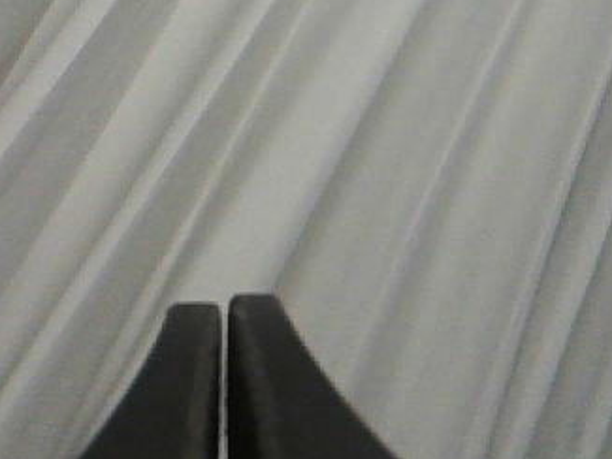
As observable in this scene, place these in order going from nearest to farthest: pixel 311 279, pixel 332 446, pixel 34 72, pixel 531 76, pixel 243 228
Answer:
pixel 332 446, pixel 34 72, pixel 243 228, pixel 311 279, pixel 531 76

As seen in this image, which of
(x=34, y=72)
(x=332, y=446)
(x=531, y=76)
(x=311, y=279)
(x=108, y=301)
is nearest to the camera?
(x=332, y=446)

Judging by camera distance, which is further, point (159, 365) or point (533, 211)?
point (533, 211)

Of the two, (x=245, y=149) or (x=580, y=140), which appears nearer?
(x=245, y=149)

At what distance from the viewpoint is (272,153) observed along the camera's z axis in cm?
102.1

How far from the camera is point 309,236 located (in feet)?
3.501

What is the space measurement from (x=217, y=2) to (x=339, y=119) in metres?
0.198

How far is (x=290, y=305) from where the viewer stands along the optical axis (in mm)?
863

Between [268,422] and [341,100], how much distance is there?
979mm

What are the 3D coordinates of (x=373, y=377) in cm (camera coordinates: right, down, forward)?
(7.8, 17.3, 113.3)

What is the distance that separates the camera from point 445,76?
1.153 metres

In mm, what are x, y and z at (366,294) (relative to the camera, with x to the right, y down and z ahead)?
(70, 76, 1114)

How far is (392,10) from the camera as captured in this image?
1.087 m

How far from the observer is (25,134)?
82.6 cm

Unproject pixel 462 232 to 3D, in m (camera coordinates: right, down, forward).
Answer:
(0.194, 0.003, 1.192)

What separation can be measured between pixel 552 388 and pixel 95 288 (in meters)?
0.680

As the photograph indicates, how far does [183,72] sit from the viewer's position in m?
0.942

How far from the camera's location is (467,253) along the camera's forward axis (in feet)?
3.930

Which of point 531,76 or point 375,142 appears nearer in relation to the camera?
point 375,142

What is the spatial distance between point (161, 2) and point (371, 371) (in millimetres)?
502

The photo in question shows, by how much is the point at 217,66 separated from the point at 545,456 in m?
0.699

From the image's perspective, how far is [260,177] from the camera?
1.013 metres
